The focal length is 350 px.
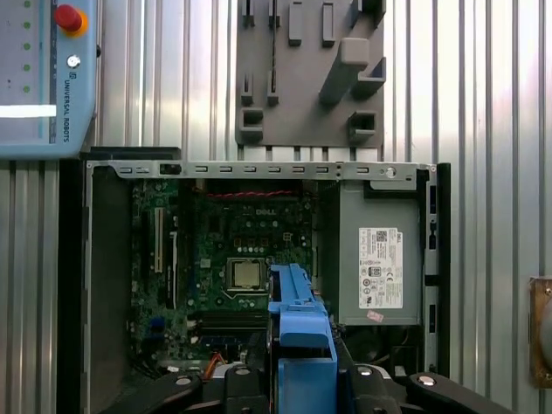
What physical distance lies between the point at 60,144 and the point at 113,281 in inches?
7.69

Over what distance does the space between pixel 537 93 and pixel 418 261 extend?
37.2 centimetres

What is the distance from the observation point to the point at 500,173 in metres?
0.498

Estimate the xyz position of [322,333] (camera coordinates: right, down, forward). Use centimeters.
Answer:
(1.8, 4.7, 12.9)

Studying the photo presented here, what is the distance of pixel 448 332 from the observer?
12.49 inches

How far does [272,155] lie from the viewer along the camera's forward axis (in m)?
0.486

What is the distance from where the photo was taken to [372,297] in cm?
33.0

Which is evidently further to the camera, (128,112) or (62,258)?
(128,112)

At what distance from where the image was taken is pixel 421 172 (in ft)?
1.061

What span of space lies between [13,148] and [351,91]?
1.485 ft

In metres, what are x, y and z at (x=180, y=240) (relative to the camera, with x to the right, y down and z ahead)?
(-0.111, 0.039, 0.401)

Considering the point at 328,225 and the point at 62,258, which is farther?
the point at 328,225

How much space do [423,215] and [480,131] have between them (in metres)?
0.261

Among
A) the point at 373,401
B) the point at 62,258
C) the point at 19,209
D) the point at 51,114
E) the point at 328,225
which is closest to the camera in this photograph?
the point at 373,401

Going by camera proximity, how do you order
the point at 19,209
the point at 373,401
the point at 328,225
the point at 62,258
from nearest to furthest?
the point at 373,401, the point at 62,258, the point at 328,225, the point at 19,209

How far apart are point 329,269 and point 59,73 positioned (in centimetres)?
41.7

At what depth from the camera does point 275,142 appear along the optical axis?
1.582 ft

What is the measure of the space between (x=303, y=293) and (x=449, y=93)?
1.467ft

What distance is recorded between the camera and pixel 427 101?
1.636 feet

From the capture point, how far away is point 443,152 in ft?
1.630

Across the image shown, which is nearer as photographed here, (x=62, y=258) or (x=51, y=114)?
(x=62, y=258)

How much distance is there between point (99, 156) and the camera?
325 mm

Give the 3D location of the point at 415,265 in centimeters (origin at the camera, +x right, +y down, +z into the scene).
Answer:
(13.4, 5.6, 33.1)
